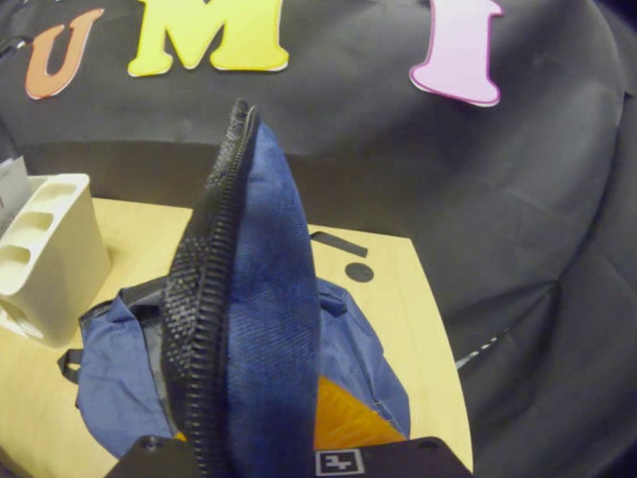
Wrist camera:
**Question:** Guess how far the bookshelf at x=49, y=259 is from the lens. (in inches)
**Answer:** 10.6

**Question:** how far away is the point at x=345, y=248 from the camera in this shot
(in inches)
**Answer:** 24.3

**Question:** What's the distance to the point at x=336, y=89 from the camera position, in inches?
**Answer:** 19.3

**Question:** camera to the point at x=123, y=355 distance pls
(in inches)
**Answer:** 10.7

